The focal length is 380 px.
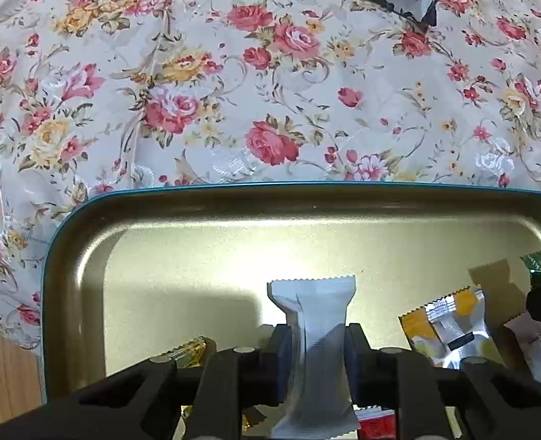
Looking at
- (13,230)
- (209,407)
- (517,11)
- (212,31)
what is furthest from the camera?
(517,11)

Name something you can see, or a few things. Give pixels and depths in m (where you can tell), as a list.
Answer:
- white packet [315, 346]: 0.138 m
- cloth [266, 78]: 0.208 m
- yellow-and-silver packet [451, 330]: 0.186 m
- gold wrapper [189, 351]
- red scrap [376, 425]: 0.175 m

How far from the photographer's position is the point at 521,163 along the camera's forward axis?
209 millimetres

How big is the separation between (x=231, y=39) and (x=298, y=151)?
0.085m

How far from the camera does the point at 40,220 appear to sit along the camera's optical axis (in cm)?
17.3

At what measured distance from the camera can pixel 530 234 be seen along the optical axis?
21.6 cm

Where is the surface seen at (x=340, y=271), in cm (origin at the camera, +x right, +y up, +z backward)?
(3.7, -2.7, -19.8)

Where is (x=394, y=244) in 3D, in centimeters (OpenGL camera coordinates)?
(6.8, -1.3, -20.4)

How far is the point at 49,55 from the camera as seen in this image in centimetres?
19.9

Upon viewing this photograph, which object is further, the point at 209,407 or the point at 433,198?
the point at 433,198

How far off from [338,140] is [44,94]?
0.577 ft

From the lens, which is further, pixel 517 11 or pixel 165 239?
pixel 517 11

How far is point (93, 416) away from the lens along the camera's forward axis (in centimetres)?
6.3

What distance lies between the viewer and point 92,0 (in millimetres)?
213

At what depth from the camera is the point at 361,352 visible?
0.112 m

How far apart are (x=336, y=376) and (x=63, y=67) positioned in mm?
225

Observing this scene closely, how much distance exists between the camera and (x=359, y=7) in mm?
231

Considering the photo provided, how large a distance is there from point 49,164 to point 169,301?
0.323ft
